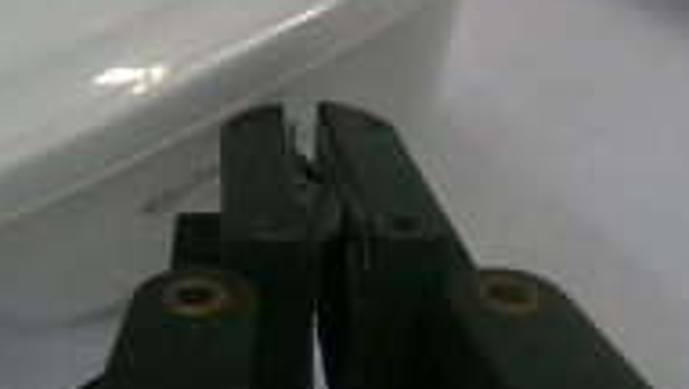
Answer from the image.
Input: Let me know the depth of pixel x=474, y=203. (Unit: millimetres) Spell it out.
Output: one hundred fifty-six millimetres
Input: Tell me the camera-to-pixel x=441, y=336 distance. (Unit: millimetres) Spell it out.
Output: seventy-one millimetres
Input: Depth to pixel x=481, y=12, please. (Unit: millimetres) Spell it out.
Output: one hundred seventy-five millimetres
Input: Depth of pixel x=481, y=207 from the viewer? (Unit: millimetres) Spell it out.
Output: one hundred fifty-six millimetres
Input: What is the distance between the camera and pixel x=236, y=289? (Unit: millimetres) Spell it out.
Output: sixty-nine millimetres
